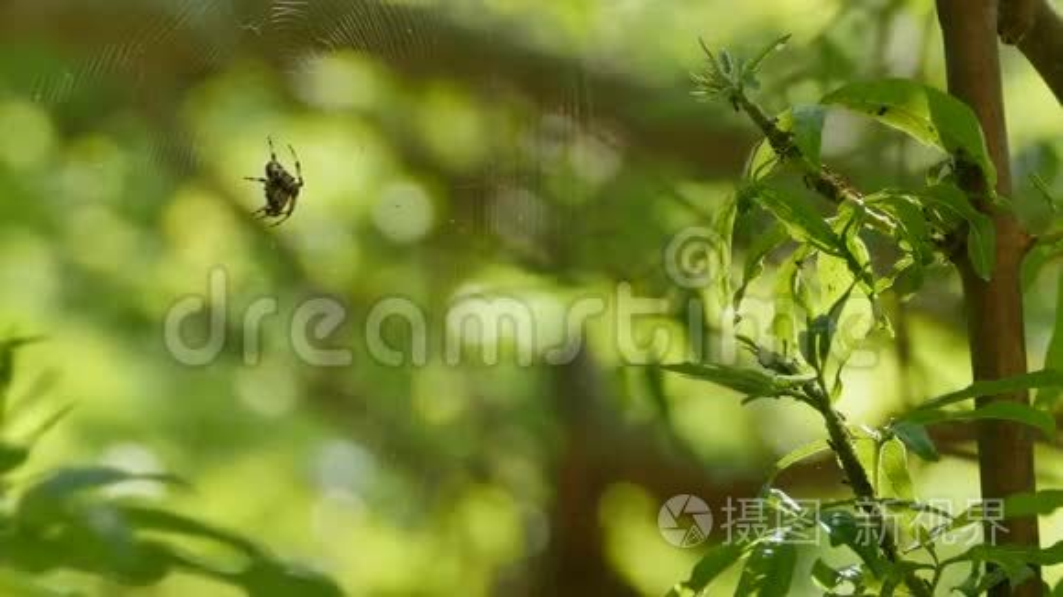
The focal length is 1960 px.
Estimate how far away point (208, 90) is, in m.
0.599
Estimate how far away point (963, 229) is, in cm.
49.9
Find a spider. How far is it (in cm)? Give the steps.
Location: (279, 187)
Opposite edges: (273, 224), (288, 145)
Size in pixels = √((288 − 273)² + (224 − 145)²) = 80 px
Actual size ≈ 2.5 cm
Distance = focal length × actual size / size in pixels = 1960 × 2.5 / 80 = 61.2 cm
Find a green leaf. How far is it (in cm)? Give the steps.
Location: (920, 118)
Opposite edges: (845, 85), (996, 171)
Size in pixels = √((996 − 845)² + (171 − 85)²) = 174 px
Actual size ≈ 4.3 cm
Distance = focal length × actual size / size in pixels = 1960 × 4.3 / 174 = 48.4 cm
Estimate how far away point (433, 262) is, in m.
0.609
